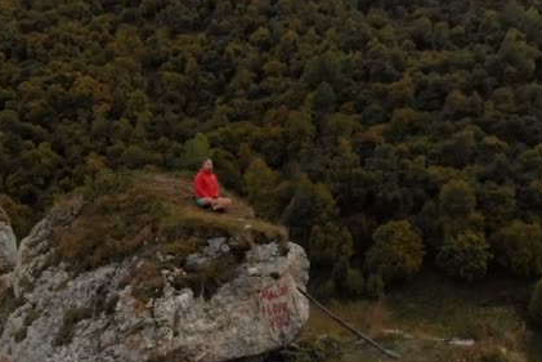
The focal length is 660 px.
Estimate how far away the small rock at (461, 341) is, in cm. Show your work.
Opposite edges: (448, 341), (474, 343)
True size: about 41.1 cm
Size in pixels = sqrt((474 - 448)^2 + (343 - 341)^2) = 26 px
Distance from the camera = focal length * true size / size in pixels = 660 * 41.1 / 26 = 1043.3 cm
